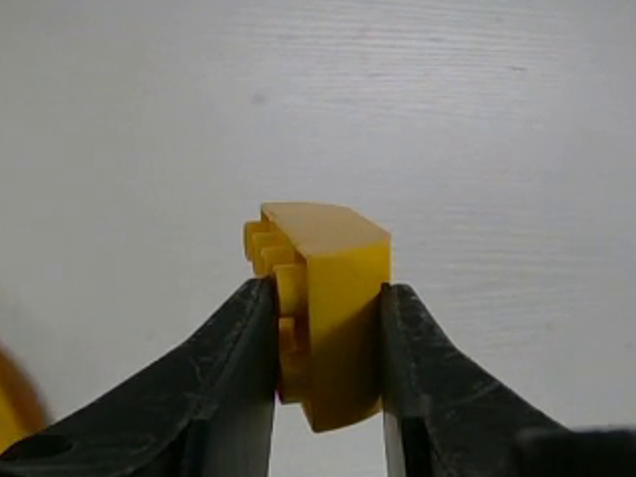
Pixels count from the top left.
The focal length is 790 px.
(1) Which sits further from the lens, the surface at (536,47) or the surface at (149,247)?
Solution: surface at (536,47)
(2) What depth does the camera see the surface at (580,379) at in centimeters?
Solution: 45.4
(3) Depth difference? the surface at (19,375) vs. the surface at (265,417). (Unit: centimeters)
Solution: 20.1
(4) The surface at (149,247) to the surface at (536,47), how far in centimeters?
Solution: 24.2
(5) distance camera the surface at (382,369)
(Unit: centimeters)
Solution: 14.1
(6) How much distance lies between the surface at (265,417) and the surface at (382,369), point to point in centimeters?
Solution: 2.2
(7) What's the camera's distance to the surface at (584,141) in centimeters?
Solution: 45.0
